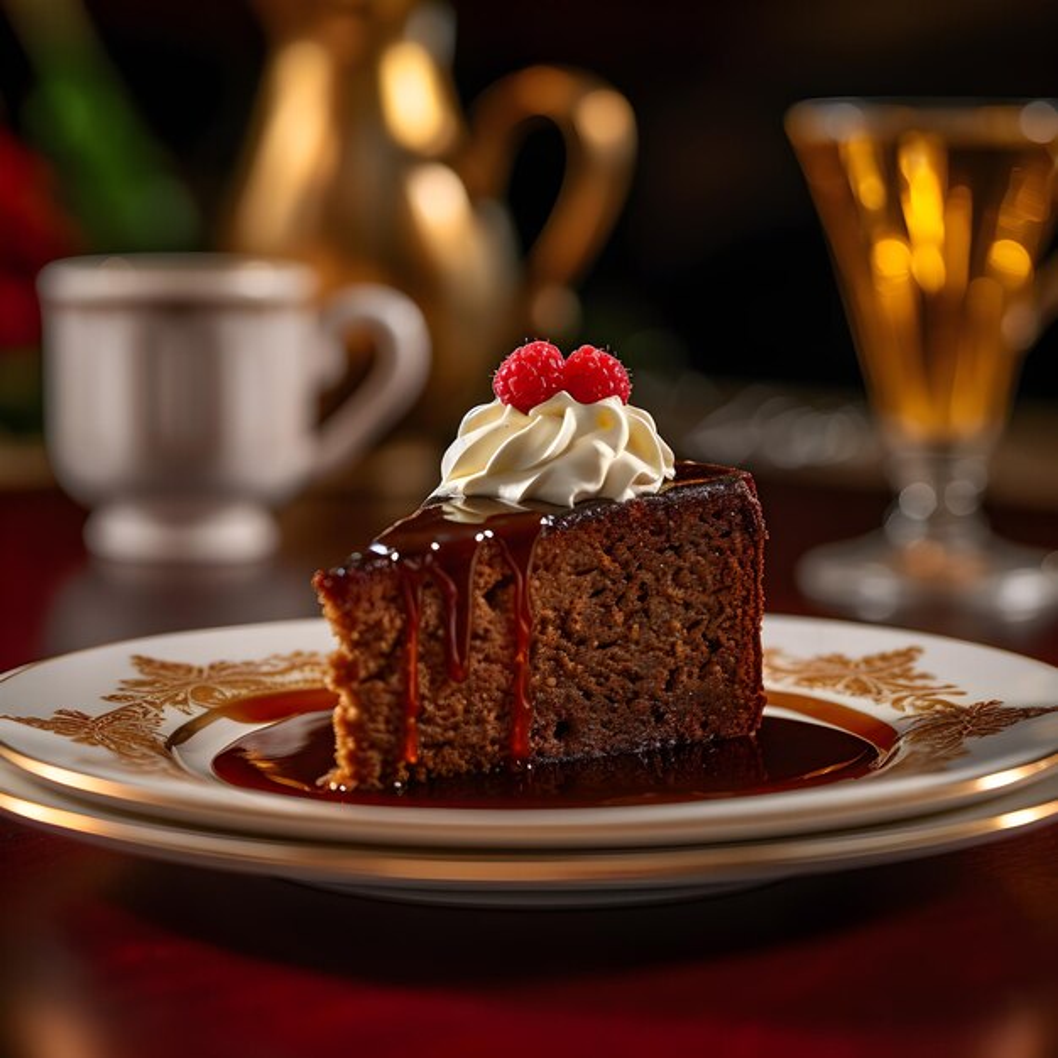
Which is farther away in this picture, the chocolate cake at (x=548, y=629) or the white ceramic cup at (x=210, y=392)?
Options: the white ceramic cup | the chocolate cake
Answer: the white ceramic cup
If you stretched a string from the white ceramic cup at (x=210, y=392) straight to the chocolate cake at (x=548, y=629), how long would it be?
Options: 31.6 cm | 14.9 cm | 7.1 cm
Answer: 31.6 cm
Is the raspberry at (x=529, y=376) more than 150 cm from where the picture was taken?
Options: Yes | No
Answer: No
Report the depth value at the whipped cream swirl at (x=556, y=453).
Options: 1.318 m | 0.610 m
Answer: 0.610 m
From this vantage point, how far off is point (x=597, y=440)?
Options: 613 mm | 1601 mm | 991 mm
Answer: 613 mm
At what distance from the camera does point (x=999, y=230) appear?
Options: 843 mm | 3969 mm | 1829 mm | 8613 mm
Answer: 843 mm
